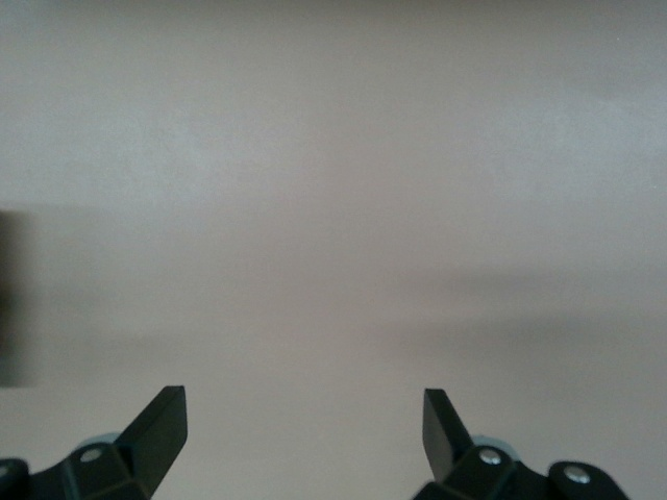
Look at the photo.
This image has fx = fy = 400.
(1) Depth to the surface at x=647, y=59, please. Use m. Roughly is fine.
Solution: 0.50 m.
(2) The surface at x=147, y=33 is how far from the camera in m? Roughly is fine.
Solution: 0.51 m.
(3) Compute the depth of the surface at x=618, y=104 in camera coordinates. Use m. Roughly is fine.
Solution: 0.51 m.
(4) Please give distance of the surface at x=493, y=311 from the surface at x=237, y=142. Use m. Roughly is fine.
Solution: 0.41 m.
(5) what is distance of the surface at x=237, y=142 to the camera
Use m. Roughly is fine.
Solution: 0.52 m.
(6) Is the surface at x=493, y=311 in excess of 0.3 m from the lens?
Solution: Yes.
